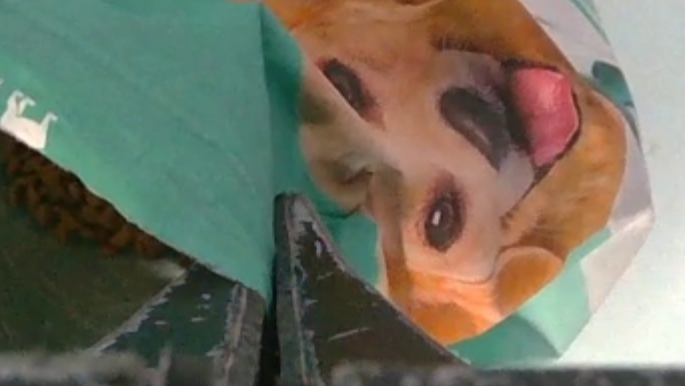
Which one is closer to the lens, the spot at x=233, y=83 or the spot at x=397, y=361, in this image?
Comparing the spot at x=233, y=83 with the spot at x=397, y=361, the nearer to the camera is the spot at x=397, y=361.
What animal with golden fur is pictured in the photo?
Dog
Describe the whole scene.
A teal bag printed with a golden-furred dog, its mouth open, fills much of the view. Brown kibble-like pieces show at the left, and dark, worn gripper fingers reach up from the bottom. The background on the right is pale.
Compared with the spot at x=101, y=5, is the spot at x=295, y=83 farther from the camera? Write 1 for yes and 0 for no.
1
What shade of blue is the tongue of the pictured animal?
The tongue isn't blue; it is pink.
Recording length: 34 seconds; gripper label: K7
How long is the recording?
34 seconds
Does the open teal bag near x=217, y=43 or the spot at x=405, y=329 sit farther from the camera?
From the camera's viewpoint, the farther of the open teal bag near x=217, y=43 and the spot at x=405, y=329 is the open teal bag near x=217, y=43.
